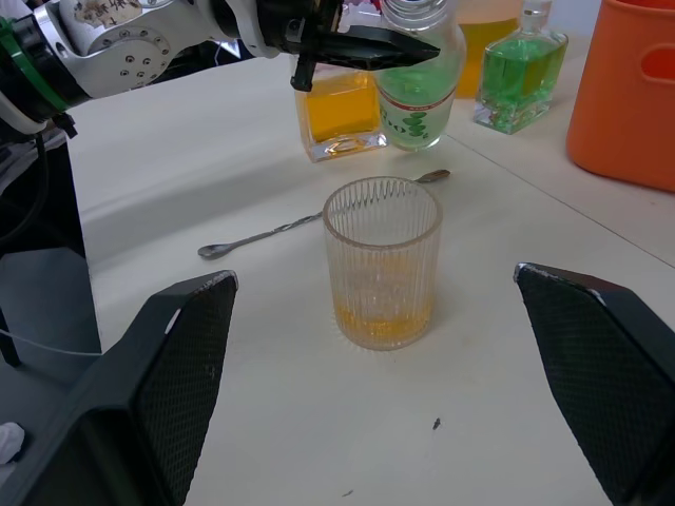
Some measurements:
**Question:** Say whether the spot at (323, 485) sits closer to the lens than the square bottle at (341, 114) does. Answer yes or no.
**Answer:** Yes

**Question:** Where along the depth axis is the small green-liquid bottle at (520, 69), counting from the camera?
**Answer:** Around 0.438 meters

**Question:** Using depth, how far is the small green-liquid bottle at (520, 69) from the spot at (488, 473)?
**Answer:** Around 0.400 meters

**Question:** Looking at this photo, what's the depth of the spot at (54, 102)?
**Answer:** Around 0.295 meters

**Question:** Give me the range from the camera to the spot at (135, 221).
**Answer:** Around 0.394 meters

**Question:** Guess how far the spot at (92, 38) is from the lens.
**Answer:** Around 0.275 meters

**Question:** Give me the range from the camera to the spot at (632, 314).
**Answer:** Around 0.069 meters

**Question:** closest to cam between the spot at (488, 473) and the spot at (181, 45)?
**Answer:** The spot at (488, 473)

